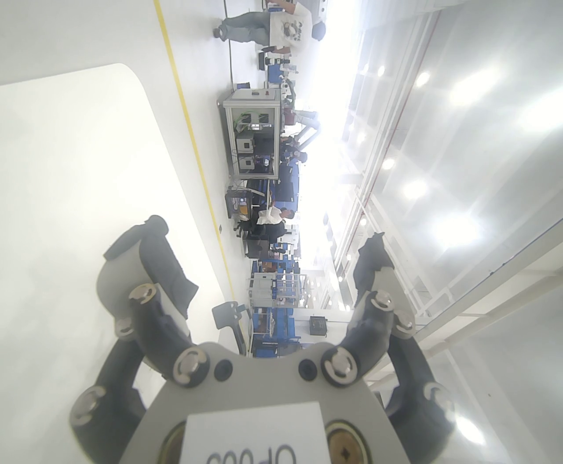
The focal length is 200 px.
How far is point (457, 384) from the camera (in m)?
3.64
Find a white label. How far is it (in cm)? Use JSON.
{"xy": [286, 434], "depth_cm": 5.2}
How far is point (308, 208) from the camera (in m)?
6.72
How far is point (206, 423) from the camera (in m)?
0.05
